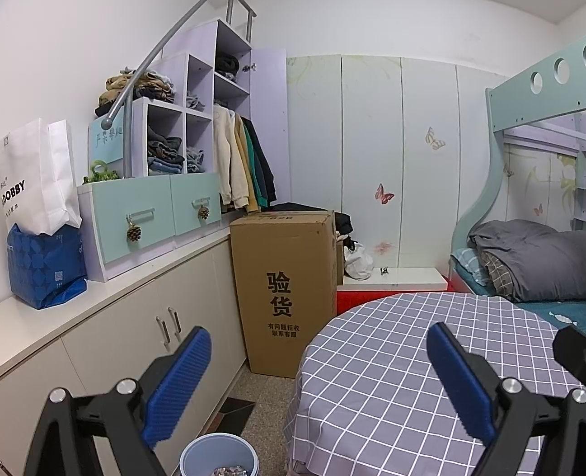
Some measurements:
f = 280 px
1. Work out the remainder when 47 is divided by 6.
5
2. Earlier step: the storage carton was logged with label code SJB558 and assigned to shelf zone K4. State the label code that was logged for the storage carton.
SJB558
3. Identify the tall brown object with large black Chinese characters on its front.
It is a large cardboard box.
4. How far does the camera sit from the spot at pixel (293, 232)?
approximately 116.5 centimetres
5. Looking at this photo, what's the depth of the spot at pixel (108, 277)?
approximately 71.6 centimetres
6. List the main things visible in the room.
Cardboard box, low cabinets, shelves, clothes, bags, checkered cover, pillow, round bin
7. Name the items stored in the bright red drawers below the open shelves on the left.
Those drawers are pale green, not red, and they're closed.
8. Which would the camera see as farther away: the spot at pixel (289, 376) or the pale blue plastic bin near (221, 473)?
the spot at pixel (289, 376)
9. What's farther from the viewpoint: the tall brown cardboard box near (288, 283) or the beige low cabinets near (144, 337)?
the tall brown cardboard box
